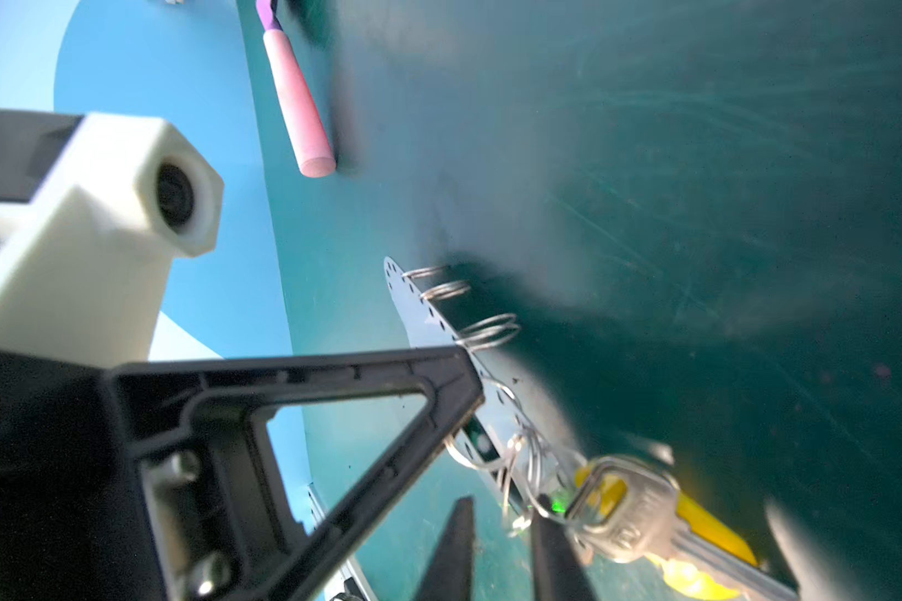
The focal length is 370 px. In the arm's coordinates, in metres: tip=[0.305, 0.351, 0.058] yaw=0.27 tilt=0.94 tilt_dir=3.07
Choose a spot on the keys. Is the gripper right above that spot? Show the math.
Keys: pixel (635, 514)
Where the gripper would land: (538, 485)
Offset right in the image ≈ 0.026 m
Offset up in the image ≈ 0.004 m
Image right, in the arm's axes = (cos(yaw), sin(yaw)) = (cos(0.27), sin(0.27)) = (0.964, 0.267)
Image up, in the arm's axes = (-sin(yaw), cos(yaw)) = (-0.267, 0.964)
Move = offset right × image right + offset up × image up = 0.026 × (0.964, 0.267) + 0.004 × (-0.267, 0.964) = (0.024, 0.011) m
Goal = tip + move = (0.305, 0.351) + (0.024, 0.011) = (0.329, 0.362) m
Distance to move = √(0.024² + 0.011²) = 0.026 m
Lined up (within 0.02 m)? 0.026 ≥ 0.02, so no
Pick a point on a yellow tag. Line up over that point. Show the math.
Yellow tag: pixel (709, 536)
Where the gripper would land: (538, 485)
Offset right in the image ≈ 0.037 m
Offset up in the image ≈ -0.001 m
Image right, in the arm's axes = (cos(yaw), sin(yaw)) = (cos(0.27), sin(0.27)) = (0.964, 0.267)
Image up, in the arm's axes = (-sin(yaw), cos(yaw)) = (-0.267, 0.964)
Move = offset right × image right + offset up × image up = 0.037 × (0.964, 0.267) + (-0.001) × (-0.267, 0.964) = (0.036, 0.009) m
Goal = tip + move = (0.305, 0.351) + (0.036, 0.009) = (0.341, 0.360) m
Distance to move = √(0.036² + 0.009²) = 0.037 m
Lined up before the move (within 0.02 m)? 0.037 ≥ 0.02, so no
